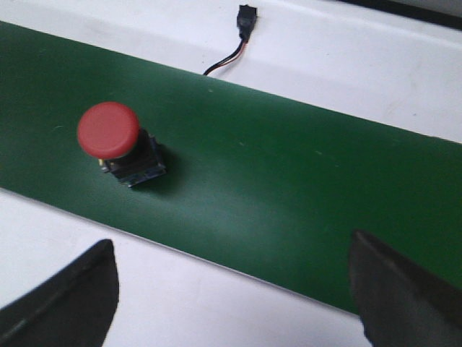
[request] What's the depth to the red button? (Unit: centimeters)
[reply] About 21.0 cm.
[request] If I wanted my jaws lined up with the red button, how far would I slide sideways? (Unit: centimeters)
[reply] Around 7.5 cm to the left.
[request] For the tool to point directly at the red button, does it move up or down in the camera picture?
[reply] It's up.
